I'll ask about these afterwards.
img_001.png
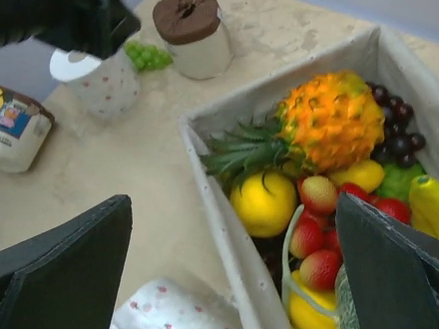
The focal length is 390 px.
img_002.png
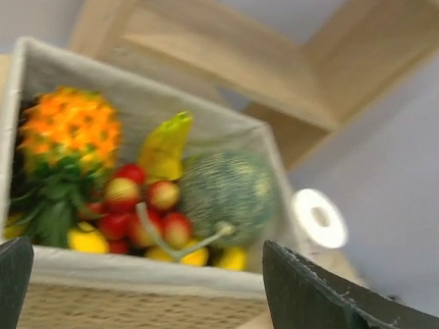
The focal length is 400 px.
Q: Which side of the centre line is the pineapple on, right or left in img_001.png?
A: right
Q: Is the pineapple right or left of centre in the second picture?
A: left
